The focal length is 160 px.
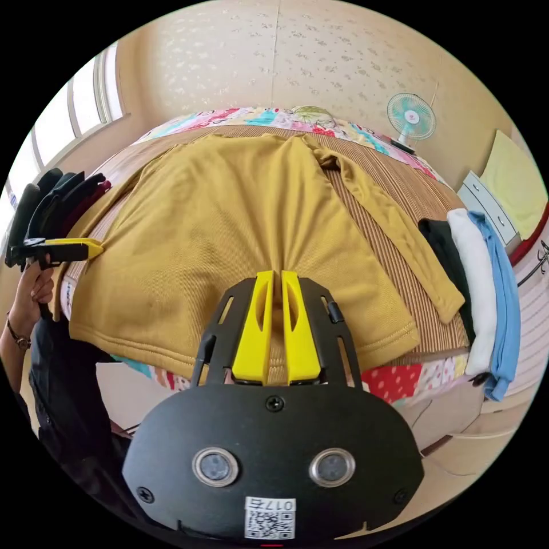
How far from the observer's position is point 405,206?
30.3 cm

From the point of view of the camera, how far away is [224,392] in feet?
0.159

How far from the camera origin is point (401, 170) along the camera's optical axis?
463 mm

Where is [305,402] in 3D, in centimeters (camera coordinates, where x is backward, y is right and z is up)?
(-4.6, 1.0, -4.2)

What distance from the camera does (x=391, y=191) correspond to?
334mm

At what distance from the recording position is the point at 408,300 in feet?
0.586

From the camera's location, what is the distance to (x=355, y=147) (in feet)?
1.701

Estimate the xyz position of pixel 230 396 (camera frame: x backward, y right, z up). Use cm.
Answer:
(-4.7, -1.6, -4.0)

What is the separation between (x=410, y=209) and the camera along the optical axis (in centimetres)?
30.2

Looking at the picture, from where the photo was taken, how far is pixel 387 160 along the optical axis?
1.611 feet

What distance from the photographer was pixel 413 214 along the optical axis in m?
0.291

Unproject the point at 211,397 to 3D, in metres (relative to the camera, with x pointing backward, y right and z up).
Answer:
(-0.046, -0.023, -0.041)
